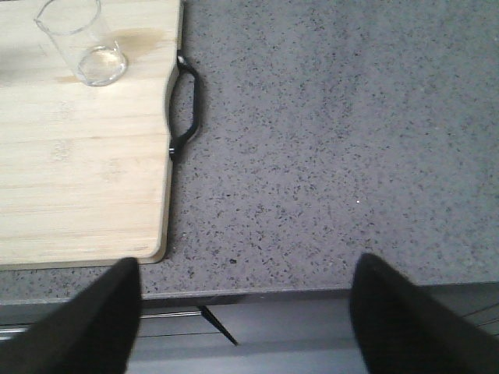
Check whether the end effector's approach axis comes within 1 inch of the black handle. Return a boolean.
False
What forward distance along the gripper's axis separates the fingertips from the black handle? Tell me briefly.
7.9 inches or so.
